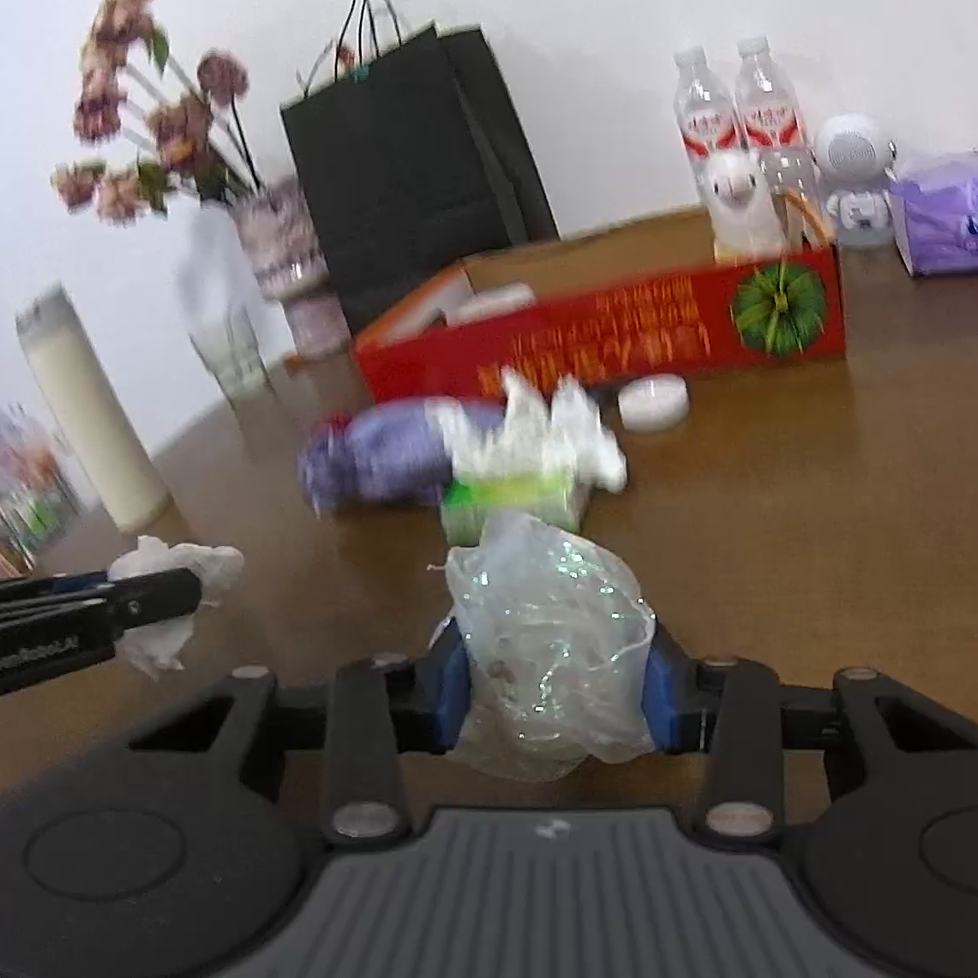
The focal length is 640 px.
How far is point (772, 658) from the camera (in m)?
0.19
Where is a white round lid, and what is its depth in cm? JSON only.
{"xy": [653, 403], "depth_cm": 34.4}
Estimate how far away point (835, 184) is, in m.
0.53
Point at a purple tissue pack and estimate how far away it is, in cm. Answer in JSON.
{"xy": [974, 210], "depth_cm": 39.2}
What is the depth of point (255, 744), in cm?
7.1
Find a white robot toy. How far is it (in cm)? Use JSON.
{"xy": [855, 182], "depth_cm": 51.0}
